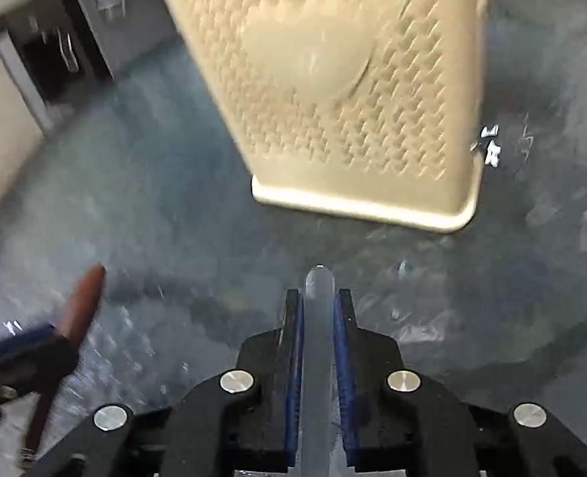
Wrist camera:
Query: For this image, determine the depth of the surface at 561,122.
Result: It's 0.233 meters away.
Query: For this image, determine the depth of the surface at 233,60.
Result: It's 0.175 meters away.
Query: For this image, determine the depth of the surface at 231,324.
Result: It's 0.204 meters away.
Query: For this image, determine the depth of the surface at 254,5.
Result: It's 0.145 meters away.
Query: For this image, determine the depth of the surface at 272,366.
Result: It's 0.087 meters away.
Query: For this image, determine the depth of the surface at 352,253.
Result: It's 0.213 meters away.
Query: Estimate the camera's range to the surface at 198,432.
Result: I'd say 0.067 meters.
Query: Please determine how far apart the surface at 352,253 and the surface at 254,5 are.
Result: Approximately 0.130 meters.
